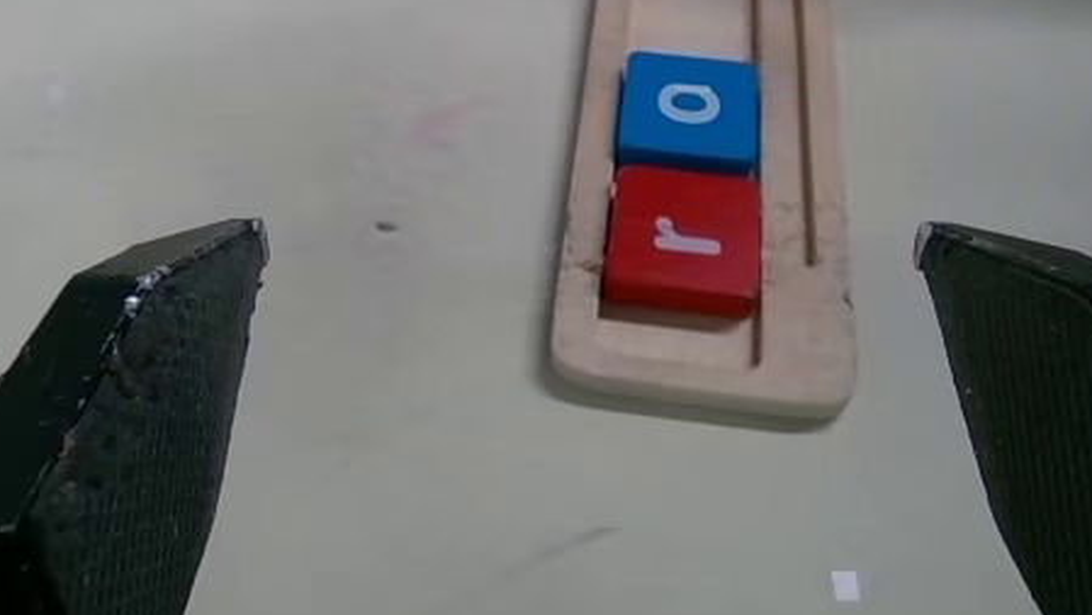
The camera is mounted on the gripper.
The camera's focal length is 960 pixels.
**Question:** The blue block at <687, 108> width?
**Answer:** About 0.030 metres.

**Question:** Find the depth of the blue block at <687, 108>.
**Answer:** About 0.215 metres.

